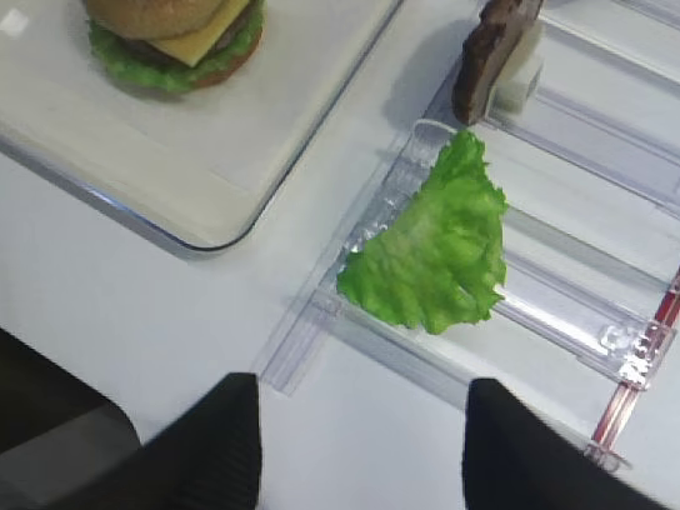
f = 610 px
If a wipe transition reveals the image starting from the left edge, is the gripper revealed before or after the seeded bun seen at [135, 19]?
A) before
B) after
B) after
Where, left or right, would the seeded bun be in a left-right mirrored copy of the picture?
A) left
B) right
B) right
